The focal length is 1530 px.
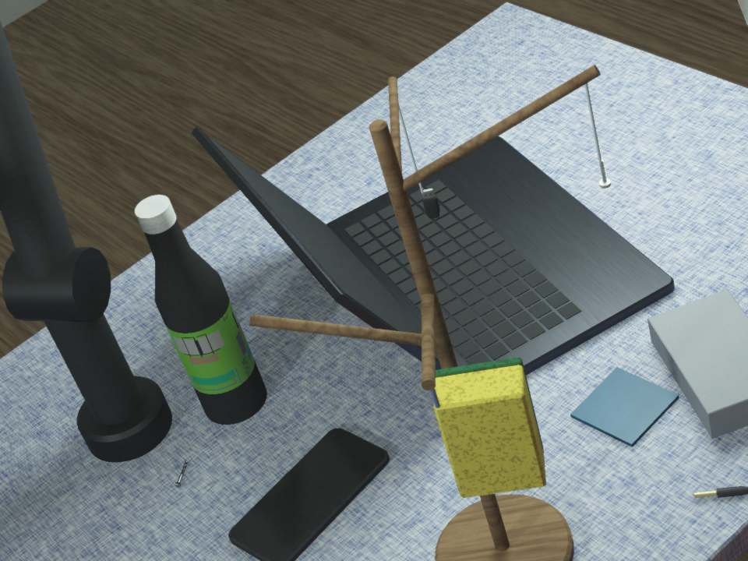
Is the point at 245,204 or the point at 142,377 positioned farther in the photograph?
the point at 245,204

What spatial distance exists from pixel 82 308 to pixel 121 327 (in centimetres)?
26.1

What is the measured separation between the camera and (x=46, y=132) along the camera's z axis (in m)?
3.390

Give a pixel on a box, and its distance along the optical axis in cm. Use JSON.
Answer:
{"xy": [707, 358], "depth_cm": 125.1}

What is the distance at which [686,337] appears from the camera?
1275 millimetres

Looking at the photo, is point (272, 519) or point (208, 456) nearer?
point (272, 519)

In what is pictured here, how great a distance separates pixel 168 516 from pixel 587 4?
85.97 inches

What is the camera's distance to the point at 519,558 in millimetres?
1166

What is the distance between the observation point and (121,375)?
4.387 ft

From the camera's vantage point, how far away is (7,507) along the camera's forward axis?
1.365 metres

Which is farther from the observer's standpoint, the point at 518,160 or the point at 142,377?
the point at 518,160

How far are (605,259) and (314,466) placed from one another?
33.3cm

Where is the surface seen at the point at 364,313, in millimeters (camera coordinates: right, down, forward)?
(-8, 26, 1206)

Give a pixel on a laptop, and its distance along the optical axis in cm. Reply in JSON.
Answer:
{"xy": [481, 256], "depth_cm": 144.5}

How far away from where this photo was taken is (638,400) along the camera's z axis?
1.272 metres

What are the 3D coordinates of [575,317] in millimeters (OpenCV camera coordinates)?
(178, 33, 1353)

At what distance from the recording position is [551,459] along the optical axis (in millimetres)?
1252

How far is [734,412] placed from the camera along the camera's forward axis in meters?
1.213

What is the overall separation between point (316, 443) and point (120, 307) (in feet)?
1.068
